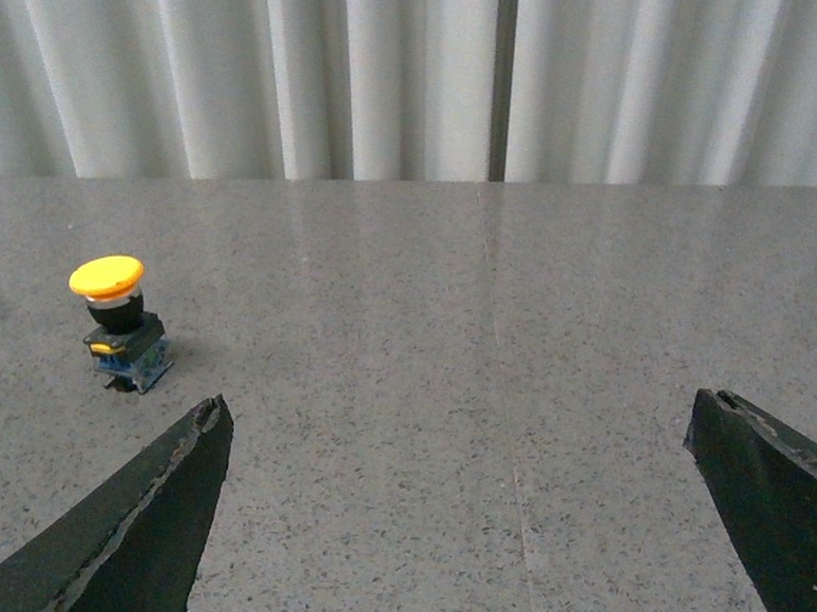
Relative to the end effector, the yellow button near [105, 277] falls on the left.
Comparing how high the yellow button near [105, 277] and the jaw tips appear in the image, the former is higher.
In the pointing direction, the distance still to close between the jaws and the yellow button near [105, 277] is 19 centimeters.
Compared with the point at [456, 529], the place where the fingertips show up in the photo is higher.
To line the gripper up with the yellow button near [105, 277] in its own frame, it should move 17 centimeters to the left and 8 centimeters down.
